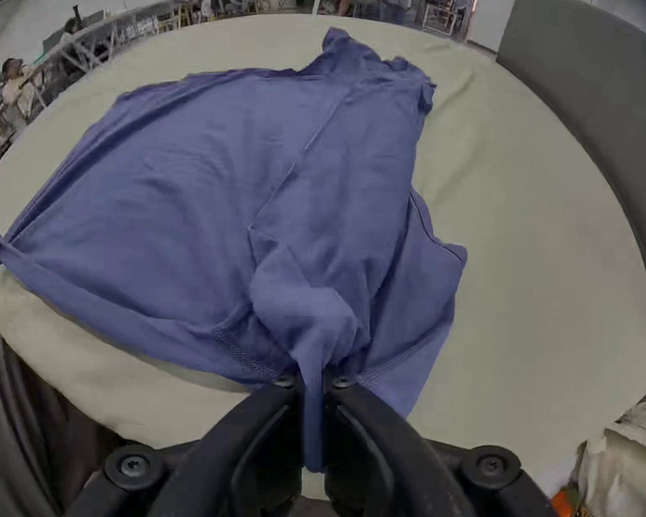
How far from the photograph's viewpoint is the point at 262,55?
15.20 inches

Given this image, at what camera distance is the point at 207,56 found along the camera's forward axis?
38.4cm

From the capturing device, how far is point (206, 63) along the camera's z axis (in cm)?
36.8

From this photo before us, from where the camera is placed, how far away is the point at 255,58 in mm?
379

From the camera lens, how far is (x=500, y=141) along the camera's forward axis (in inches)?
14.33

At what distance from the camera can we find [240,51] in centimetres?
39.2
